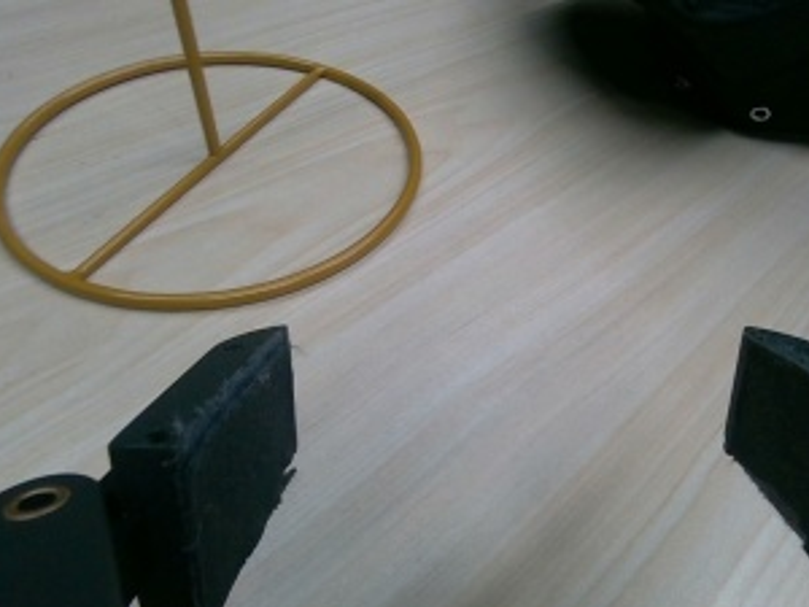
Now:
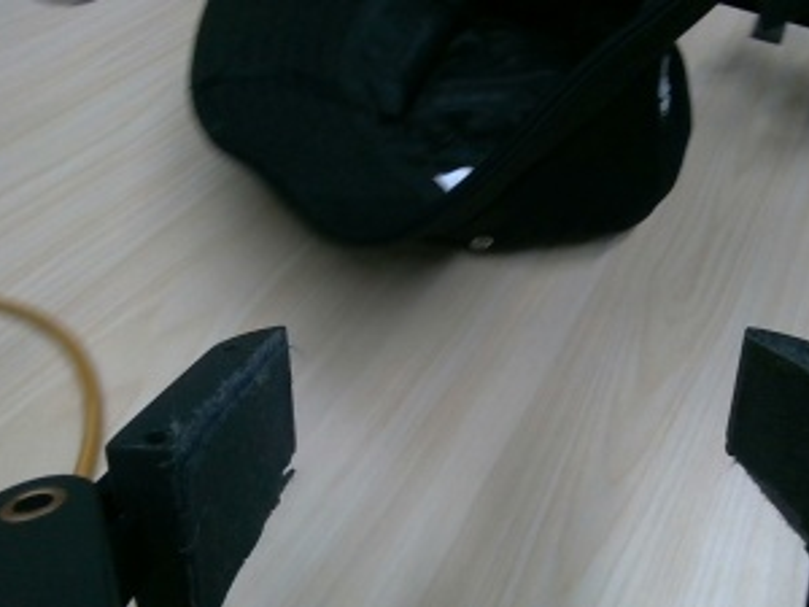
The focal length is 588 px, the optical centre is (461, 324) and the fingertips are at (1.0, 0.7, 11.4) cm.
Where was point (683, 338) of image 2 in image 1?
out of view
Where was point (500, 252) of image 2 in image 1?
[764, 137]
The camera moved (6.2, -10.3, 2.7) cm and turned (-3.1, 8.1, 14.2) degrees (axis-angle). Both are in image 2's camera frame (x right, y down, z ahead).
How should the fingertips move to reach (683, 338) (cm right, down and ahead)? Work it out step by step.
In image 1: out of view, so can't triangulate
Depth by eye ≈ 24.8 cm
Right of the camera = (x − centre x) × depth / focal length = (683 − 461) × 24.8 / 588 = 9.4 cm
Down from the camera = (y − centre y) × depth / focal length = (338 − 324) × 24.8 / 588 = 0.6 cm
From the fingertips = (right, down, depth) − fingertips = (9.4, 0.6, 24.8) − (1.0, 0.7, 11.4) = (8.4, -0.1, 13.4) cm
If I closed now, would that point be between the fingertips? no
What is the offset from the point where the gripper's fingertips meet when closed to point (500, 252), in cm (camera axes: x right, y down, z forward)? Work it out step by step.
In image 1: (764, 137)
Lens distortion: small
With the camera's turn undone = (764, 137) rotated by (3.1, -8.1, -14.2) degrees = (616, 56)
Parallax in y = 56 − 252 = -196 px
Pixels from centre = 56 − 324 = -268 px
Depth = (focal length × move down − pixels from centre × move ahead) / parallax = (588 × (-10.3) − (-268) × 2.7) / (-196) = (-6056.4 − (-723.6)) / (-196) = -5332.8 / (-196) = 27.2 cm
Right of the camera = (x − centre x) × depth / focal length = (500 − 461) × 27.2 / 588 = 1.8 cm
Down from the camera = (y − centre y) × depth / focal length = (252 − 324) × 27.2 / 588 = -3.3 cm
From the fingertips = (right, down, depth) − fingertips = (1.8, -3.3, 27.2) − (1.0, 0.7, 11.4) = (0.8, -4.0, 15.8) cm
If I closed now, would that point be between the fingertips? no
